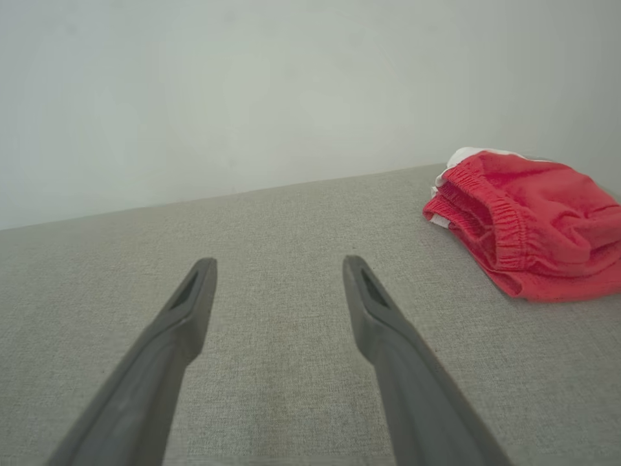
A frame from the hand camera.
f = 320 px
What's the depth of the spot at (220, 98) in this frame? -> 0.53m.
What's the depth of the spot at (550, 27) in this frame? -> 0.49m.
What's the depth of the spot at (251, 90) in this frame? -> 0.52m.
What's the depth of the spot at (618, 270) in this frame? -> 0.22m.
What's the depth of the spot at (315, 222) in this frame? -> 0.34m.
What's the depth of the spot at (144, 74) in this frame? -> 0.50m.
